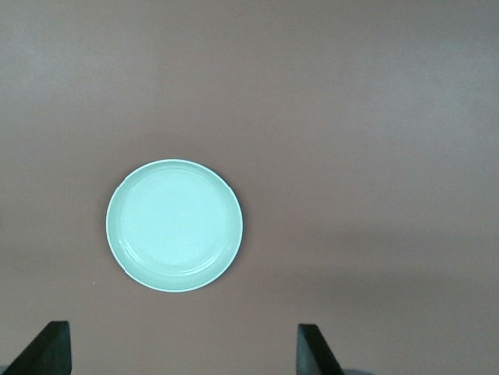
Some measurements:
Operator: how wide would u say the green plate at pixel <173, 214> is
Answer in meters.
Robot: Approx. 0.199 m
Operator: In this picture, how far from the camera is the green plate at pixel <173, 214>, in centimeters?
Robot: Approx. 57.7 cm
